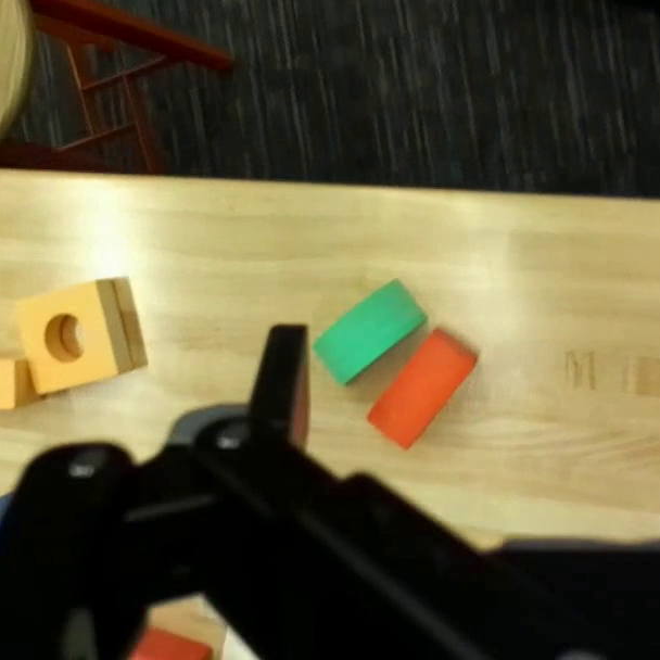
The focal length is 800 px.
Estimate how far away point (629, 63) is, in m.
1.463
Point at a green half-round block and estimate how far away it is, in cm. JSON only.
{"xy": [368, 332], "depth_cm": 54.3}
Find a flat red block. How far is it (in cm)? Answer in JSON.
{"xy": [422, 388], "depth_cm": 53.6}
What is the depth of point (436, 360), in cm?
53.6
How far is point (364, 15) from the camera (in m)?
1.558
